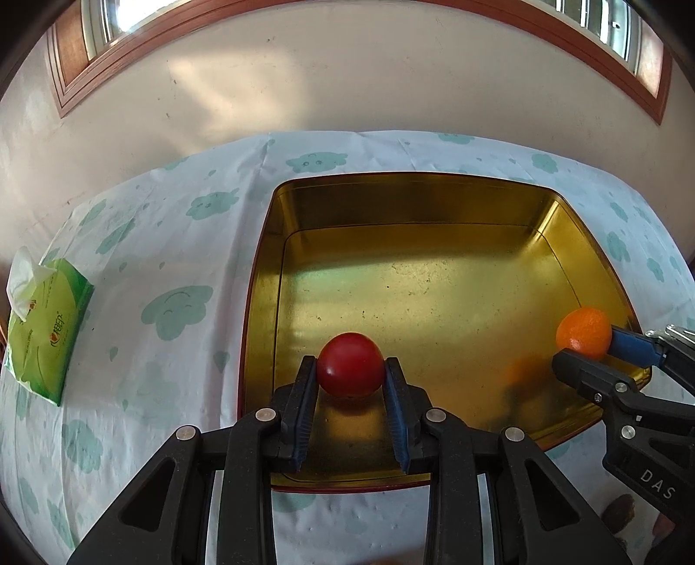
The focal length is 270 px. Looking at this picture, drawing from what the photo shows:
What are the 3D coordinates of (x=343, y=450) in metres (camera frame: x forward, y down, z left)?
(0.121, 0.080, 0.003)

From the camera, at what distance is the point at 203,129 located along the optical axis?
390mm

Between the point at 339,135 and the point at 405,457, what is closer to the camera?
the point at 405,457

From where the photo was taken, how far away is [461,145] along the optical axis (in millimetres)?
298

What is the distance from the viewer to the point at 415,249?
0.636 feet

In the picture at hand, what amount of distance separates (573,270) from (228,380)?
0.272 metres

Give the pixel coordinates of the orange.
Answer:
(584, 333)

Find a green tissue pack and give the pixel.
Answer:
[44, 330]

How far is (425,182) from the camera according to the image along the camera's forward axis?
0.176 metres

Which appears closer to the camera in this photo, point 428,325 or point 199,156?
point 428,325

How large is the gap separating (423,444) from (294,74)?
0.498 metres

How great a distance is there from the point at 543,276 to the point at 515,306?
4.9cm

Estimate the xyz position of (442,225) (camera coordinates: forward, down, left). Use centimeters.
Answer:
(20.8, -5.7, -7.7)

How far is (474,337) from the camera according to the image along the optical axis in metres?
0.153

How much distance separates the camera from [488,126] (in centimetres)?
38.9

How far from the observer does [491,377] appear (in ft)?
0.452

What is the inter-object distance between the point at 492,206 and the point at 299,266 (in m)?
0.163

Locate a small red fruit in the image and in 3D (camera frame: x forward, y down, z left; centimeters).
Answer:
[350,363], at (10.6, 2.8, 0.0)

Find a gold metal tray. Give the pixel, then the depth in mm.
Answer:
(435, 204), 192 mm

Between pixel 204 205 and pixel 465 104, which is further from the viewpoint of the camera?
pixel 465 104

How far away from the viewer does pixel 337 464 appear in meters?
0.116
